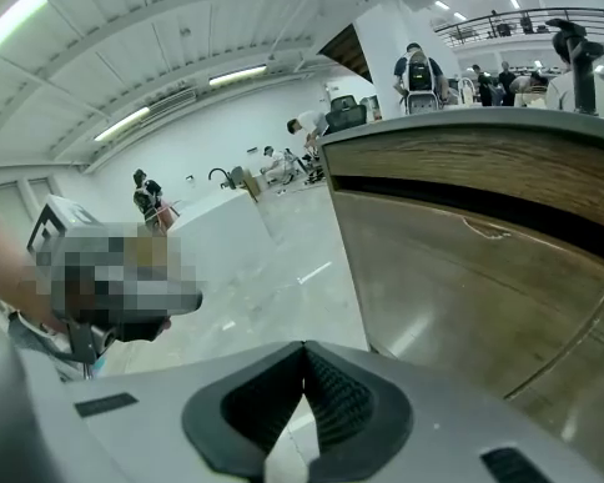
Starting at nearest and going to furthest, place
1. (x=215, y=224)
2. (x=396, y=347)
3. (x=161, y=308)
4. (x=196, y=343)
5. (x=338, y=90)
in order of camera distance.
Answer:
(x=161, y=308) → (x=396, y=347) → (x=196, y=343) → (x=215, y=224) → (x=338, y=90)

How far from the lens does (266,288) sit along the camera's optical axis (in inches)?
49.51

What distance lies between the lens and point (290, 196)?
3.133 m

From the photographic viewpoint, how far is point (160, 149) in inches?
130.96

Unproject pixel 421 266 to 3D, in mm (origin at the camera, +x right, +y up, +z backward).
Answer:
(158, -32, -224)

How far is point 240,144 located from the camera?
3.912m

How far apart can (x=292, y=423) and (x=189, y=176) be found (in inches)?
179.25

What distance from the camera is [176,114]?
3.157 metres

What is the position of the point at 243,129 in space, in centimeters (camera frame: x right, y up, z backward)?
(-130.2, 252.4, -382.4)

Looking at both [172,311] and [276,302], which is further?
[276,302]

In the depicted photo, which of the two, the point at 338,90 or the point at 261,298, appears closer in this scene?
the point at 261,298

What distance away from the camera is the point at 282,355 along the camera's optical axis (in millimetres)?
90

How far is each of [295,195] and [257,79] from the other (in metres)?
3.040

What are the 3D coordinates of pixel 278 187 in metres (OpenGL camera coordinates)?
(-0.510, 1.187, -4.082)

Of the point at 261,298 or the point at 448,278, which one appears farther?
the point at 261,298

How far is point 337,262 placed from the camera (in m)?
1.230

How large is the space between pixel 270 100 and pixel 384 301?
4.894 meters

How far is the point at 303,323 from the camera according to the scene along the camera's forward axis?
90.4cm

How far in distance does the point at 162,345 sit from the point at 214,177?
3.734 meters

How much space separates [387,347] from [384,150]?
0.505 meters

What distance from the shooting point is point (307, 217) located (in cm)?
207.7

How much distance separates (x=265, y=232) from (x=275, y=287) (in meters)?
0.571

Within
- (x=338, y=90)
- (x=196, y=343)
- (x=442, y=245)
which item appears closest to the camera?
(x=442, y=245)
